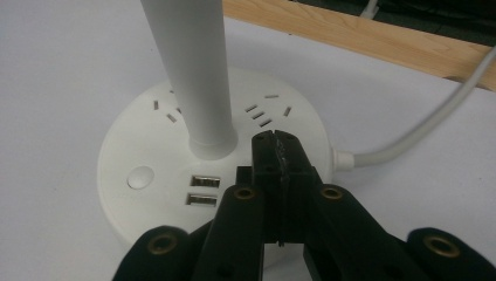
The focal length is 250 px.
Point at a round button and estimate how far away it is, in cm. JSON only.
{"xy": [140, 177], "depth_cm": 11.6}
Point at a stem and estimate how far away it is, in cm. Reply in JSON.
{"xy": [191, 70], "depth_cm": 8.3}
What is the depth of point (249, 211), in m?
0.066
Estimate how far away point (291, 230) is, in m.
0.080
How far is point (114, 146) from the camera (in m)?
0.127
